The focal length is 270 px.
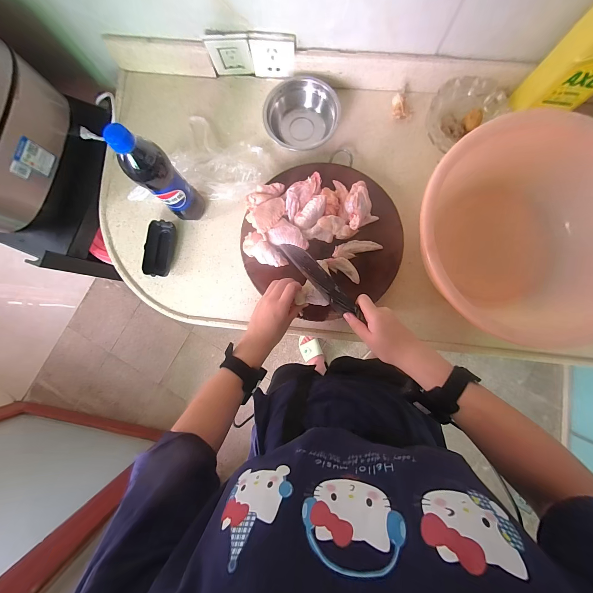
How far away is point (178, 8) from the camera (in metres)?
0.469

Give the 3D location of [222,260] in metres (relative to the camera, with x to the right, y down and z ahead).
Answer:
(-0.152, -0.073, 0.552)

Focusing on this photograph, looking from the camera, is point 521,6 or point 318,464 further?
point 521,6

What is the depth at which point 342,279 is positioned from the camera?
1.638ft

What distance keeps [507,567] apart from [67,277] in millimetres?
1838

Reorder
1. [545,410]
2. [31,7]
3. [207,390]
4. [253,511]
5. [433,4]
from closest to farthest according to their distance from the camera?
[253,511] < [207,390] < [433,4] < [31,7] < [545,410]

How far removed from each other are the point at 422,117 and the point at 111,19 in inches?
24.36

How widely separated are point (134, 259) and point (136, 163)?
0.243 meters

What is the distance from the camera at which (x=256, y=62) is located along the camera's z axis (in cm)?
54.2

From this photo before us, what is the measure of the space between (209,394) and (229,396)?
29mm

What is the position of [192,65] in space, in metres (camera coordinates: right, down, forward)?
(-0.218, -0.486, 0.564)

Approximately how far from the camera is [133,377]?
1346 millimetres

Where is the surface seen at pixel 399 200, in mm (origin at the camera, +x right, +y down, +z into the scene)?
(208, -195, 541)

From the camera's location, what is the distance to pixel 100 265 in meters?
0.721

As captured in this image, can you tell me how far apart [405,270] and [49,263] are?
765mm

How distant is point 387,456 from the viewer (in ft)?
0.801

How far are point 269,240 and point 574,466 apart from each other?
0.481m

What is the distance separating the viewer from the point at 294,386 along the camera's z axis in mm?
541

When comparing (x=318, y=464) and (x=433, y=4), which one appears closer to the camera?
(x=318, y=464)

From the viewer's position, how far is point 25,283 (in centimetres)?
139.3

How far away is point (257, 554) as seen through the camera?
178 millimetres

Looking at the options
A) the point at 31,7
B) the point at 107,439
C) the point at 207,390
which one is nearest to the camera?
the point at 207,390

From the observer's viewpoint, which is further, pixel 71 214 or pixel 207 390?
pixel 71 214
